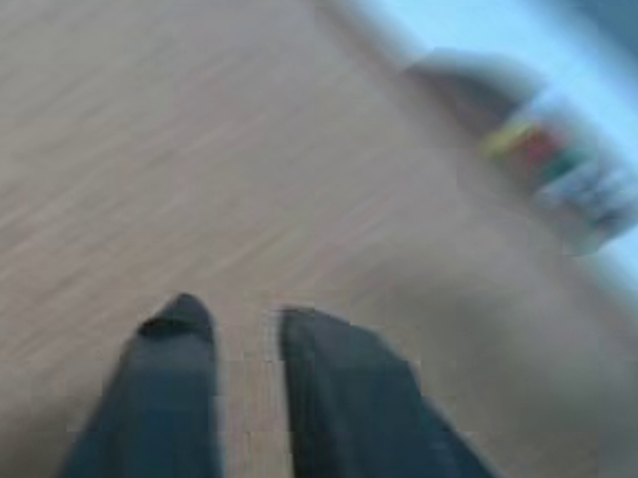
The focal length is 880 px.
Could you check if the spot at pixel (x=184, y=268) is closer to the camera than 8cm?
No
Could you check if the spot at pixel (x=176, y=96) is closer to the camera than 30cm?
Yes
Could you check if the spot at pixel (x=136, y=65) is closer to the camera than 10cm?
No
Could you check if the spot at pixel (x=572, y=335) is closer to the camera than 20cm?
No
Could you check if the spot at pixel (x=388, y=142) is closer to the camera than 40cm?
Yes
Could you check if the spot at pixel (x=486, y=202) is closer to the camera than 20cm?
No
